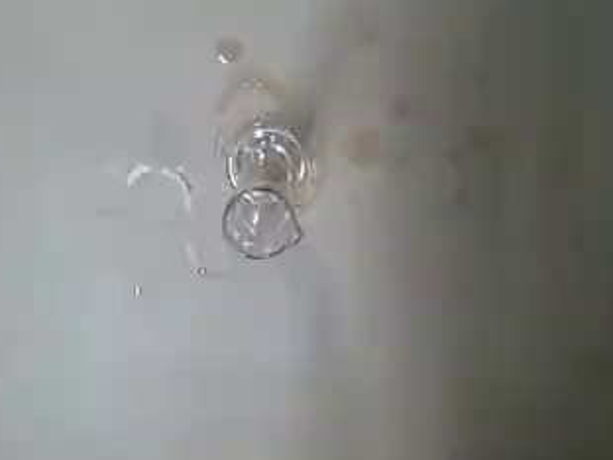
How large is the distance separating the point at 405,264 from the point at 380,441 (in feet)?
0.469

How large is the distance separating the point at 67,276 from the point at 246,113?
17.8 centimetres

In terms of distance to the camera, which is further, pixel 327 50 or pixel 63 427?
pixel 63 427

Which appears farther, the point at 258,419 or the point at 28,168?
the point at 258,419

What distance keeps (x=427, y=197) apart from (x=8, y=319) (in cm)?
32.4

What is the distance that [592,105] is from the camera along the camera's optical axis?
552 millimetres

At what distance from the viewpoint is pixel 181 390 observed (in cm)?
57.6

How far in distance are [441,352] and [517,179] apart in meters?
0.139

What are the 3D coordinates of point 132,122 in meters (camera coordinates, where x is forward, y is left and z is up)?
(0.538, 0.123, 0.075)

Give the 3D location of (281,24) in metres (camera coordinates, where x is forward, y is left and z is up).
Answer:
(0.531, 0.018, 0.139)

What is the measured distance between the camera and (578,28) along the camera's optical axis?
542 millimetres

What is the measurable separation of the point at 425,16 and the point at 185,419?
0.342m

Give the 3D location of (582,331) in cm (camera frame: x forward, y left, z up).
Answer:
(58.3, -20.7, -7.7)

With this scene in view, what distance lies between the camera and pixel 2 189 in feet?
1.779

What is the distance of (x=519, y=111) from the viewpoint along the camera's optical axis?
21.66 inches

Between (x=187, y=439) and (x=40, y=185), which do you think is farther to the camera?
(x=187, y=439)

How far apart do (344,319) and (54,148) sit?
0.805 ft

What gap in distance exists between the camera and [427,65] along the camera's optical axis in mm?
541

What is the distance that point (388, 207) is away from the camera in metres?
0.558

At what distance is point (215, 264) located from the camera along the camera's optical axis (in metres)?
0.560

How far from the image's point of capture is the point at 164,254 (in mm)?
556
